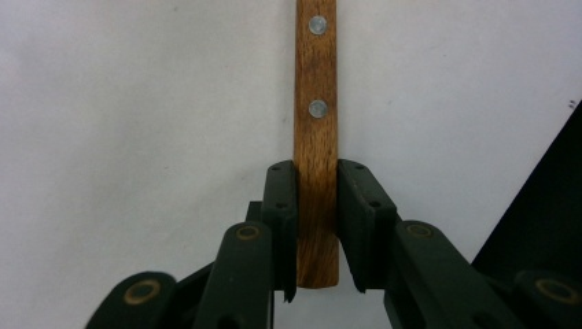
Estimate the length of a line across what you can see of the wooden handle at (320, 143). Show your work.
Real size ≈ 1.2 cm
Endpoints: (294, 144), (336, 143)
Apparent size = sqrt((336 - 294)^2 + (144 - 143)^2) = 42 px
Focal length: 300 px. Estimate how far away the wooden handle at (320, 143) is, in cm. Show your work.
Depth = focal length * real size / apparent size = 300 * 1.2 / 42 = 8.6 cm
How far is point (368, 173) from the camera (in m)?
0.084
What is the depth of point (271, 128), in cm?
10.9
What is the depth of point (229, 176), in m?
0.109
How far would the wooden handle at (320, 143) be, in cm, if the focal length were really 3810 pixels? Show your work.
Depth = focal length * real size / apparent size = 3810 * 1.2 / 42 = 108.9 cm
